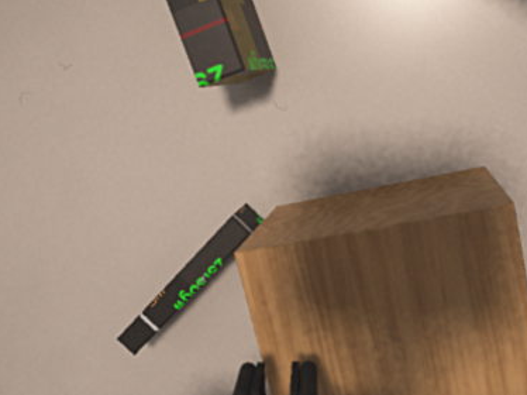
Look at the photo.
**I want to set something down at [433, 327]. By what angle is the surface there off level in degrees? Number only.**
0

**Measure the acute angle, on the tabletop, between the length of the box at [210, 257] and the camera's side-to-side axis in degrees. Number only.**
48

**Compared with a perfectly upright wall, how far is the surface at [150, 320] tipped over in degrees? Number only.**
90

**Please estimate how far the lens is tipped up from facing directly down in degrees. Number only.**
18

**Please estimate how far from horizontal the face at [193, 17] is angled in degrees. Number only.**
0

